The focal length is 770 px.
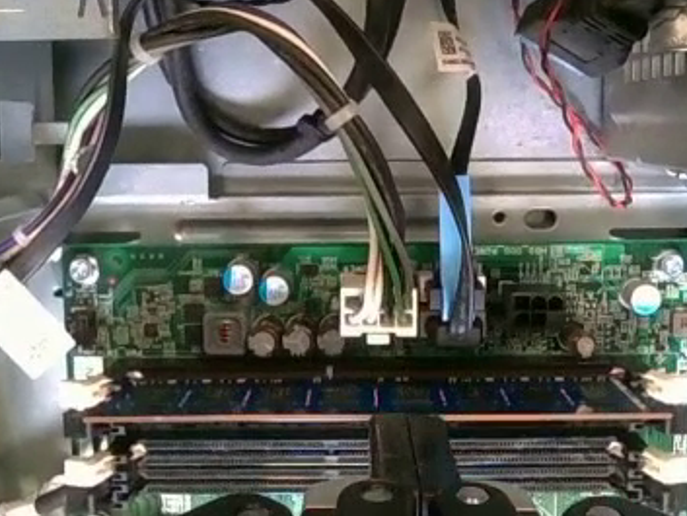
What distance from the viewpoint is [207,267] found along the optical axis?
0.687 feet

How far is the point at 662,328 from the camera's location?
209mm

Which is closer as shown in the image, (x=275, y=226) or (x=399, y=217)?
(x=399, y=217)

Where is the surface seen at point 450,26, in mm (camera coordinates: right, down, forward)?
(28, -60, 194)

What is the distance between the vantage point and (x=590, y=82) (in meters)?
0.208

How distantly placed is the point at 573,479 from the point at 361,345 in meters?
0.065

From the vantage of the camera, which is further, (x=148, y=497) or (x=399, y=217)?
(x=148, y=497)

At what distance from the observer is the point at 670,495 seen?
197 mm

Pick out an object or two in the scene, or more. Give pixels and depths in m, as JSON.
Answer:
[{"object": "ram", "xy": [362, 394], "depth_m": 0.194}, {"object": "white latches", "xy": [84, 394], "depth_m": 0.197}]

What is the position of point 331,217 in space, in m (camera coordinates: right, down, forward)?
(-0.003, -0.012, 0.214)

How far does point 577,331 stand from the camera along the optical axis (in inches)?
8.03

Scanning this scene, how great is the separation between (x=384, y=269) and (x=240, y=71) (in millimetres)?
82

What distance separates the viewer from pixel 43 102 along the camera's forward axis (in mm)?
203

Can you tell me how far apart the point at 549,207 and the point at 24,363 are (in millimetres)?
143

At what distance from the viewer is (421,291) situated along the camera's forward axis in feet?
0.652

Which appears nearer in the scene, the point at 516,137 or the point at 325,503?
the point at 325,503

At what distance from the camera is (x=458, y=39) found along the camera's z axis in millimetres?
195
